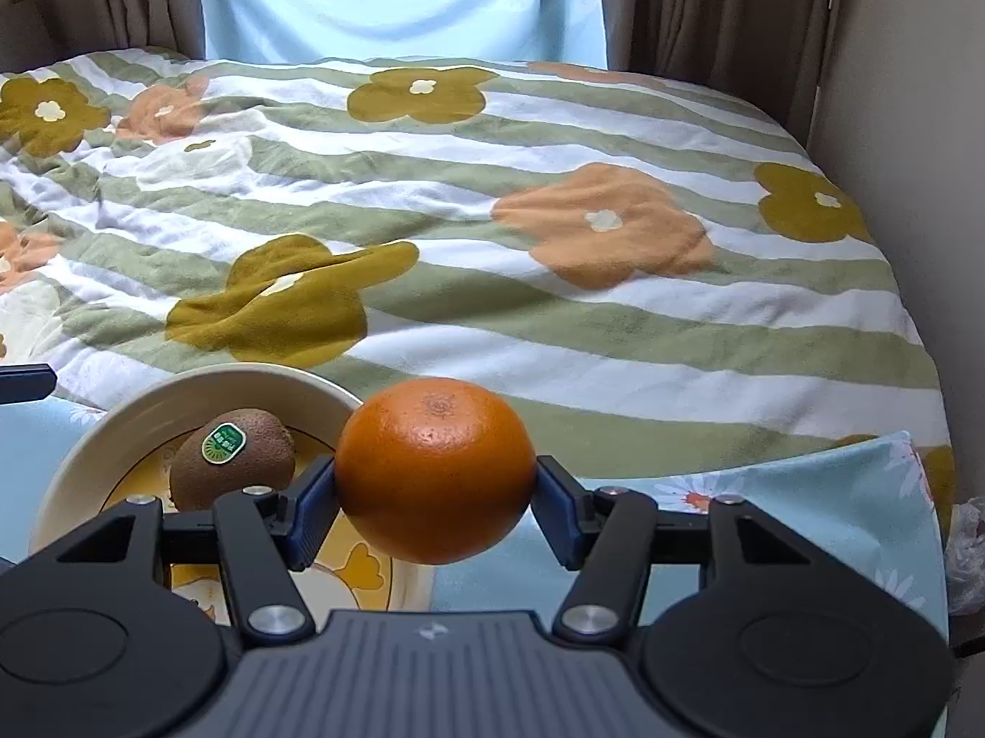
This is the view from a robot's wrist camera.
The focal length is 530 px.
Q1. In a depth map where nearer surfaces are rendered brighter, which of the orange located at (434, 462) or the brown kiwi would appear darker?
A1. the brown kiwi

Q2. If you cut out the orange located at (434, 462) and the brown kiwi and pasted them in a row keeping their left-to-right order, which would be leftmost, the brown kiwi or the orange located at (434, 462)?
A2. the brown kiwi

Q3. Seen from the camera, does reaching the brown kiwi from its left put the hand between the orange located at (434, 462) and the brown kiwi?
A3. no

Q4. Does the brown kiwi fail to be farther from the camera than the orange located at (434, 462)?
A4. no

